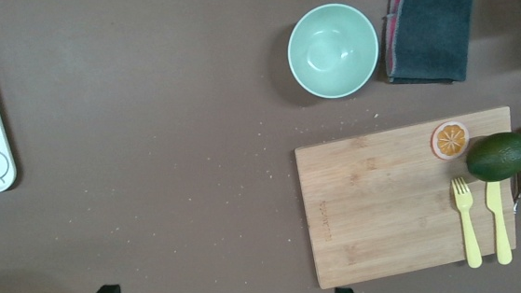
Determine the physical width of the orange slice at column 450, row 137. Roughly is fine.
About 56 millimeters.
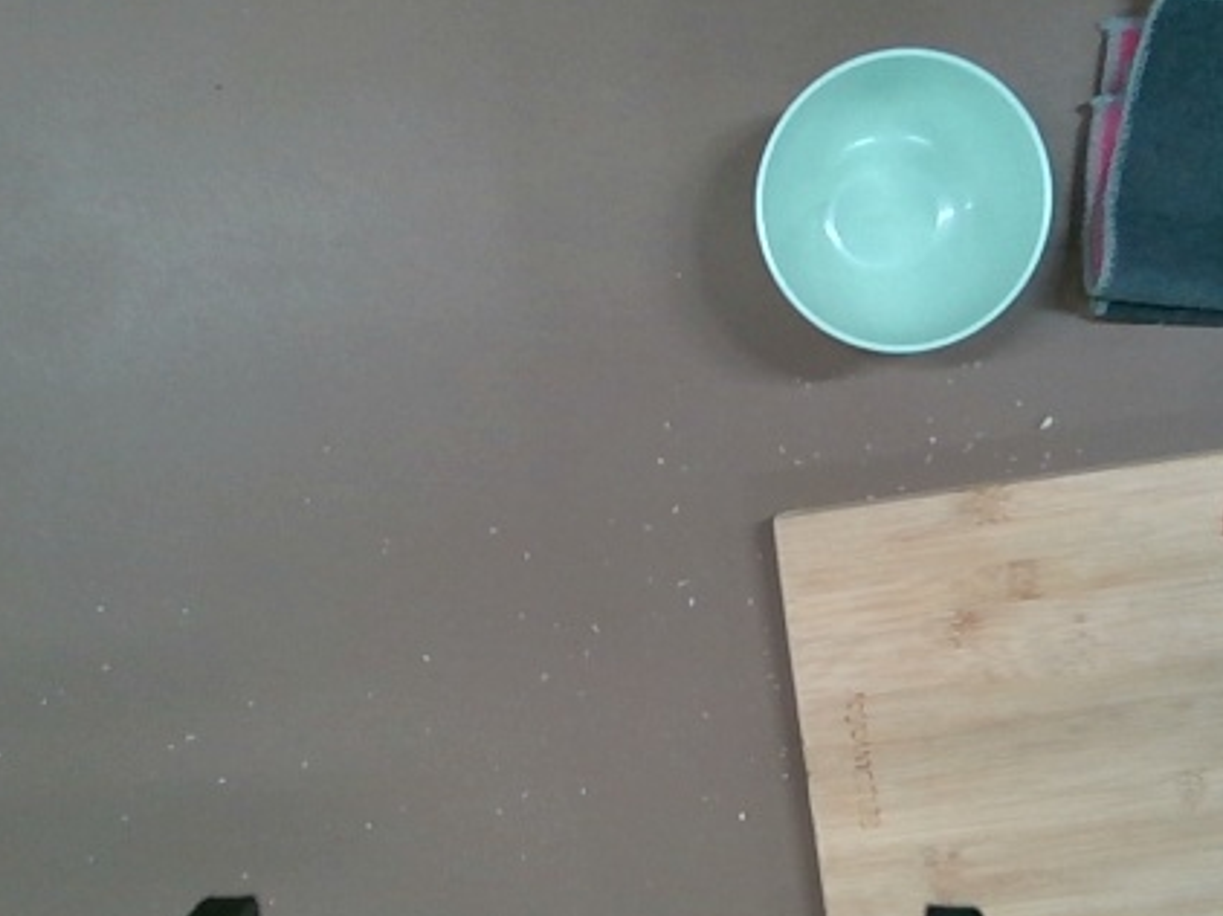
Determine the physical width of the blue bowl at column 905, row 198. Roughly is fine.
About 118 millimeters.
